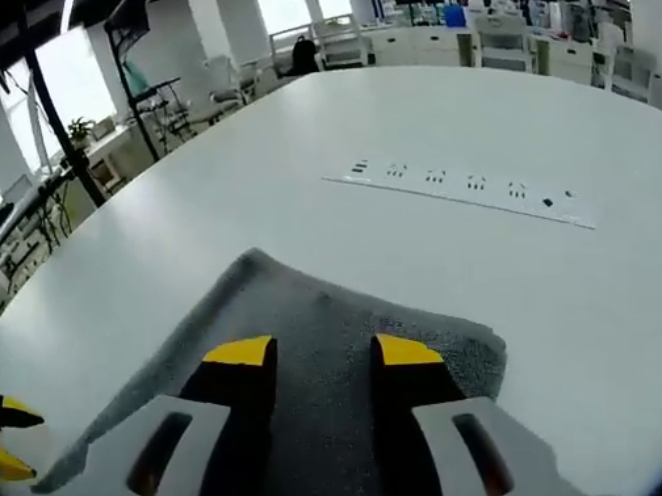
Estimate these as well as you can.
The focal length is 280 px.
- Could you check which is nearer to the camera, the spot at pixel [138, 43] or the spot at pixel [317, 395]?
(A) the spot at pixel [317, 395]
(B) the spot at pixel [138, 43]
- (A) the spot at pixel [317, 395]
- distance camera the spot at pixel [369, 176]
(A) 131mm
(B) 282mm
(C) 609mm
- (B) 282mm
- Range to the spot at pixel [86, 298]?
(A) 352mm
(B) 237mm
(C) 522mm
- (B) 237mm
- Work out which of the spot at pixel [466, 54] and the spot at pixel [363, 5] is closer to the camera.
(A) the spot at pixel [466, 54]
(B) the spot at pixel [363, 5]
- (A) the spot at pixel [466, 54]
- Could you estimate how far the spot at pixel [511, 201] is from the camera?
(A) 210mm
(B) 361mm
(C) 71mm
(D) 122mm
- (A) 210mm
